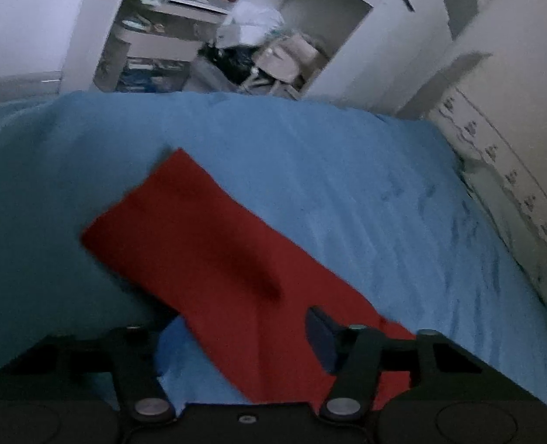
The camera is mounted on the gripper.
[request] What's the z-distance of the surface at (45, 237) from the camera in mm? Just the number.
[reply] 126
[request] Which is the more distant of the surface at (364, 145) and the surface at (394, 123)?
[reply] surface at (394, 123)
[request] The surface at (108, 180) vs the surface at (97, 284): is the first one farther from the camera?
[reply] yes
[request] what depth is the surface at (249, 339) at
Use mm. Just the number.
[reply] 161
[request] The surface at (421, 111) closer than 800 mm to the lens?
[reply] no
